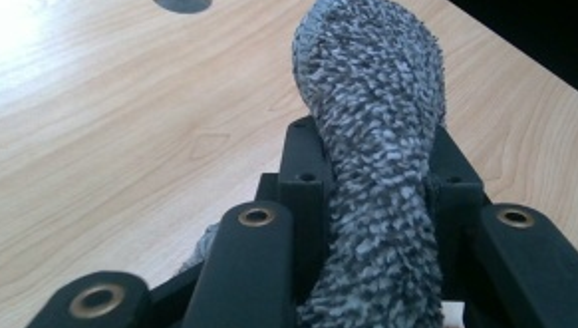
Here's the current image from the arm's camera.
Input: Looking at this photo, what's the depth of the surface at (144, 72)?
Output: Around 31.2 cm.
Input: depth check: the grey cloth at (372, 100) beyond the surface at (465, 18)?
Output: no
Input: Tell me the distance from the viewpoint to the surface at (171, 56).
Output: 32.7 cm, roughly.
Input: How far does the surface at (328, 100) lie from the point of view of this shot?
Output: That's 9.7 cm.
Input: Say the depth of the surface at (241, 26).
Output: It's 36.4 cm away.
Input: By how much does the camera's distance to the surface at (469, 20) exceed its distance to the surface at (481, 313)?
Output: by 38.6 cm
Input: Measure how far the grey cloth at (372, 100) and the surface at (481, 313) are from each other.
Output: Around 4.7 cm.
